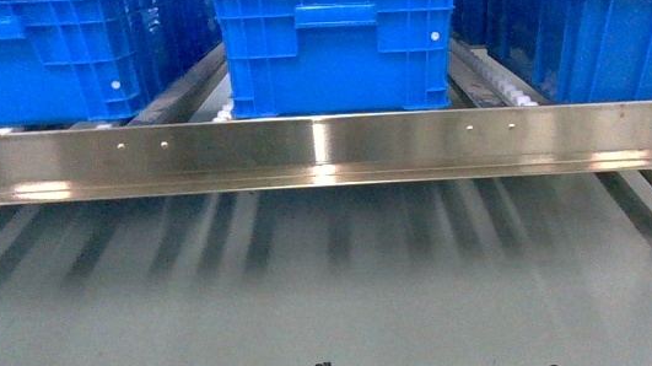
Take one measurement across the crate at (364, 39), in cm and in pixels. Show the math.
True span ≈ 29.8 cm
Edges: (226, 46), (448, 36)
Apparent span = sqrt((448 - 226)^2 + (46 - 36)^2) = 222 px
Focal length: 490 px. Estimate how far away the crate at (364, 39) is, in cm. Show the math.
Depth = focal length * true span / apparent span = 490 * 29.8 / 222 = 65.8 cm
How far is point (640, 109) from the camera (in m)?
0.675
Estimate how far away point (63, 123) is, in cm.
74.2
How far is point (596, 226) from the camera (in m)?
1.101
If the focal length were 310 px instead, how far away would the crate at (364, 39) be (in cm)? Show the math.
Depth = focal length * true span / apparent span = 310 * 29.8 / 222 = 41.6 cm
